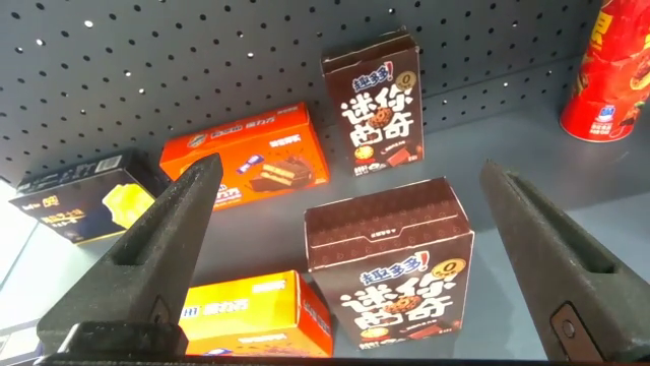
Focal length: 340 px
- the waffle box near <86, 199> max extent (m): 0.161
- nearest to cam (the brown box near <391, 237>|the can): brown box
